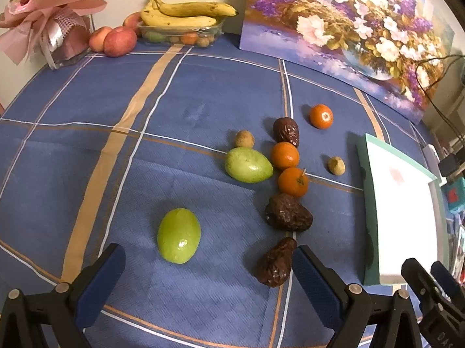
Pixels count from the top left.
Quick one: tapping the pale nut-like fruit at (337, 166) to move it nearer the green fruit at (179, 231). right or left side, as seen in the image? Right
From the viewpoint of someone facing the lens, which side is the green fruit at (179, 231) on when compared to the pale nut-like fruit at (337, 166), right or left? Right
